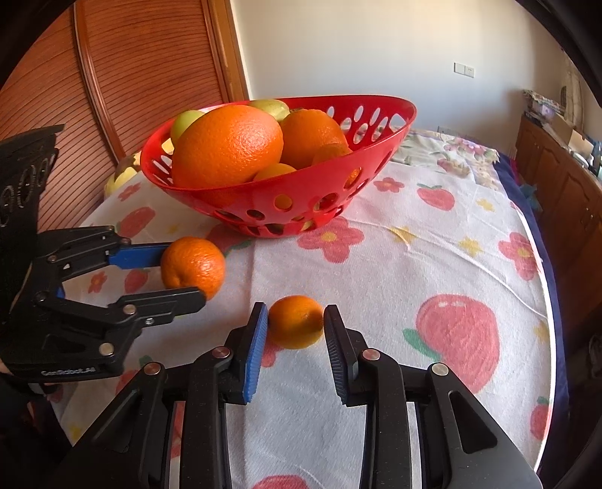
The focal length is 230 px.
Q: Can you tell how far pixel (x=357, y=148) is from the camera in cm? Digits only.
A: 22.7
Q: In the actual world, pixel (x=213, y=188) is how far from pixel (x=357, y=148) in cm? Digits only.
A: 17.9
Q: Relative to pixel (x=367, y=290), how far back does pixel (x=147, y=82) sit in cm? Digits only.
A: 45.3
